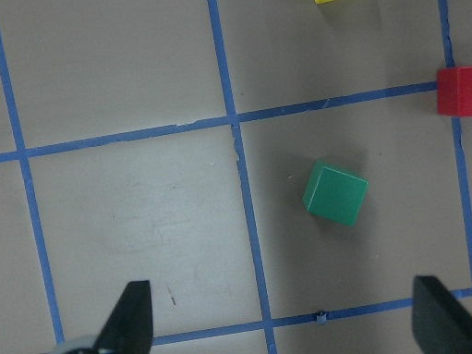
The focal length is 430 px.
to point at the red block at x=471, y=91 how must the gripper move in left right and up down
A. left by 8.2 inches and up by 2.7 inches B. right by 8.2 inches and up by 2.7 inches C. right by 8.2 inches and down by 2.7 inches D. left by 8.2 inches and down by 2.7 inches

B. right by 8.2 inches and up by 2.7 inches

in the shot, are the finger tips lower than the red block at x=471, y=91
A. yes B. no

A. yes

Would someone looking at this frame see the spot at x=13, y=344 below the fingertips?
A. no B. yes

B. yes

